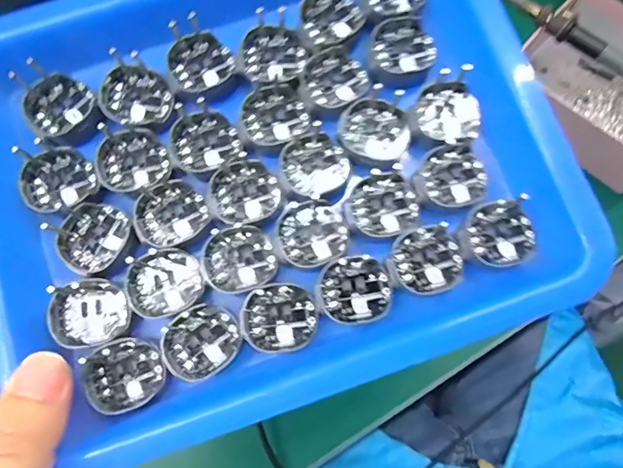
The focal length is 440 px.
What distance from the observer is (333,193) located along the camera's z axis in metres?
0.175

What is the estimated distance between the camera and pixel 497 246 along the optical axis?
16.9cm

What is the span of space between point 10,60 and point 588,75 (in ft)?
1.638

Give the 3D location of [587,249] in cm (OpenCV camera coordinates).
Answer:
(9.7, 0.5, 15.3)

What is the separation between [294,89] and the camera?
182mm

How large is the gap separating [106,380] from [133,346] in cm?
1.5

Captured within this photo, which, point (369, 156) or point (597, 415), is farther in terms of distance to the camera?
point (597, 415)

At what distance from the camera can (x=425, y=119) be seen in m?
0.180

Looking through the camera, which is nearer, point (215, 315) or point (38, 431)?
point (38, 431)

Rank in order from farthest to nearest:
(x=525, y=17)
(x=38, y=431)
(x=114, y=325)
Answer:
(x=525, y=17), (x=114, y=325), (x=38, y=431)

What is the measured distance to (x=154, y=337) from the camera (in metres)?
0.165

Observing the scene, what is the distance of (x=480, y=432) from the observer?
442 millimetres

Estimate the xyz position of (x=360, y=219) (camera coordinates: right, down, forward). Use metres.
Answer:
(0.019, -0.006, 0.173)

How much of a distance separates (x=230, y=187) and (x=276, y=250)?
3.2 centimetres

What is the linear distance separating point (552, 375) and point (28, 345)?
488 mm

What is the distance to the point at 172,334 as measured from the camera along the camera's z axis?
0.166 m

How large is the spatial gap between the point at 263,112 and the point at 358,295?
8.5cm

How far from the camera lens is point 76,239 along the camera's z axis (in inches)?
6.78

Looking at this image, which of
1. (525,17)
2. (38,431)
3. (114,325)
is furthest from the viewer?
(525,17)

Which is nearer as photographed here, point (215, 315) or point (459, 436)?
point (215, 315)

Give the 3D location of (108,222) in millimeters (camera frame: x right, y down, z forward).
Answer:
(-81, -5, 174)

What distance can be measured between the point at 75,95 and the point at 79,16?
0.031 meters

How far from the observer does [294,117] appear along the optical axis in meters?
0.182
